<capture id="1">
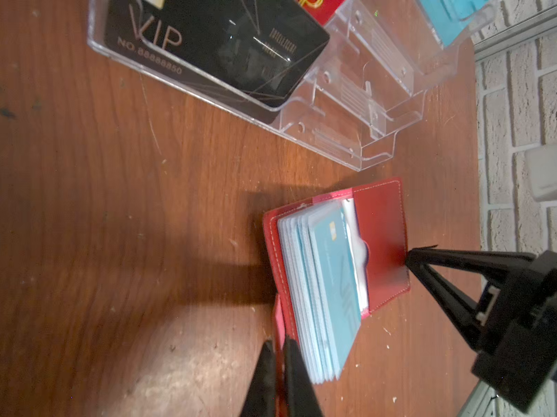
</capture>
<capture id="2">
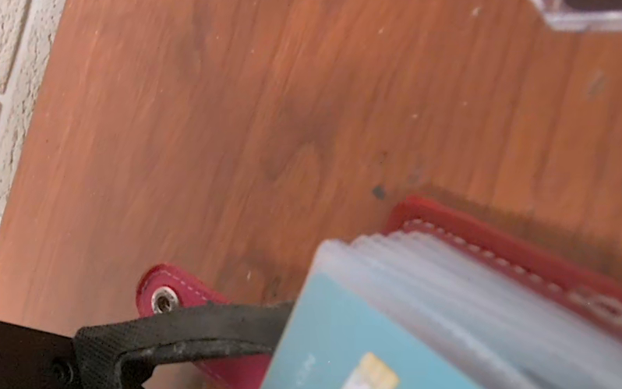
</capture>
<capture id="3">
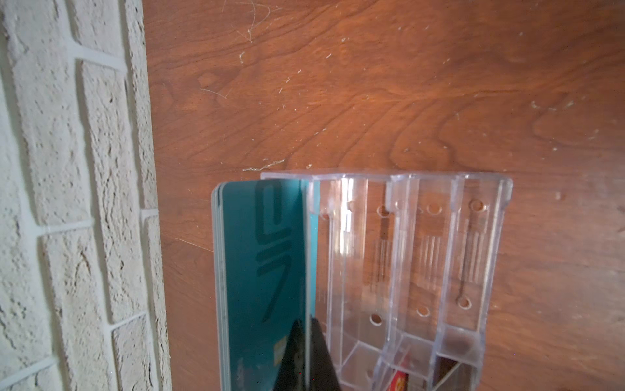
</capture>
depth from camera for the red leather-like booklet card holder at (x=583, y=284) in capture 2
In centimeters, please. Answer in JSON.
{"value_cm": 9.7}
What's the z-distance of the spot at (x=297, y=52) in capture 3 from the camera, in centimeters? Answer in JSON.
{"value_cm": 18.0}
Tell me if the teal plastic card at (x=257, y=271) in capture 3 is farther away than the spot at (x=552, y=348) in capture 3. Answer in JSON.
{"value": false}
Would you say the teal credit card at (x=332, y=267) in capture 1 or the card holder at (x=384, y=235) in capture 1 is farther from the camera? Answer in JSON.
{"value": "card holder"}
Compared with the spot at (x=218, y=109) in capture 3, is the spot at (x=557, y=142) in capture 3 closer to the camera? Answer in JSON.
{"value": true}
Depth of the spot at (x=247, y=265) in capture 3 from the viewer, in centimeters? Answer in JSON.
{"value_cm": 8.5}
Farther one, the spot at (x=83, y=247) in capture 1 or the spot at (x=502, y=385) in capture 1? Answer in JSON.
{"value": "spot at (x=502, y=385) in capture 1"}
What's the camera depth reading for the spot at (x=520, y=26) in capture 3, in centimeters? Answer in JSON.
{"value_cm": 11.9}
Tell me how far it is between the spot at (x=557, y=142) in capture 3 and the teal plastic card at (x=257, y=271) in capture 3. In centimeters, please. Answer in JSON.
{"value_cm": 16.9}
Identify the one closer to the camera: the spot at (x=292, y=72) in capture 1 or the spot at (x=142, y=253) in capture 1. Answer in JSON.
{"value": "spot at (x=142, y=253) in capture 1"}
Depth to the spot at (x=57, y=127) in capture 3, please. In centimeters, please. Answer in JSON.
{"value_cm": 22.4}
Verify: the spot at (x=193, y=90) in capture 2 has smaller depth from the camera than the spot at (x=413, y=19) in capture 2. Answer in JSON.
{"value": false}
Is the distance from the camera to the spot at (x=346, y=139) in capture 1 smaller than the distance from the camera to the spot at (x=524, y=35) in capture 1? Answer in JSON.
{"value": true}
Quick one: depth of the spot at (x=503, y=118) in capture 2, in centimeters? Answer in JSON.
{"value_cm": 11.6}
